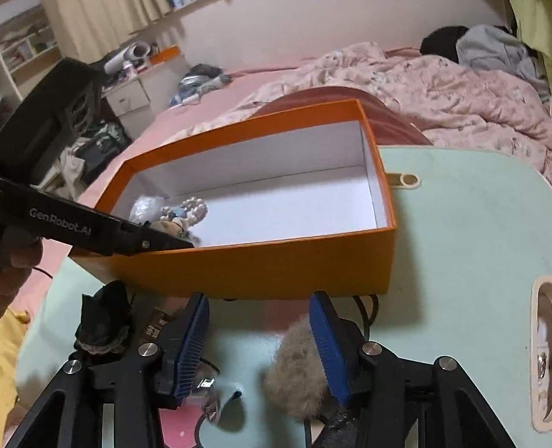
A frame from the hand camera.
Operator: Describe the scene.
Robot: A gripper is held over a pale green tabletop where an open box with a white interior holds a few small items. Other small objects lie on the table near the gripper. Behind it is a bed with rumpled bedding, and there is a cabinet with clutter in the background.
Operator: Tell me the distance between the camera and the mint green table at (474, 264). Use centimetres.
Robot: About 14.2 centimetres
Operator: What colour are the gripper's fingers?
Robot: The gripper's fingers are black.
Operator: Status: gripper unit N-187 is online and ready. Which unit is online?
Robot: Unit N-187.
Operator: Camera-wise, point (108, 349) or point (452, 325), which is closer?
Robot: Point (452, 325)
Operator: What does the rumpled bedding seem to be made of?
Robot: Soft fabric.
